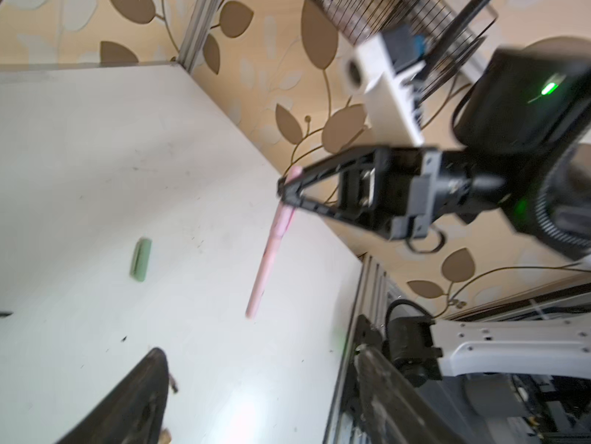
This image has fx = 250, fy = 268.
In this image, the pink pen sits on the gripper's right.
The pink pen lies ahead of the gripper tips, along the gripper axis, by 13.7 cm.
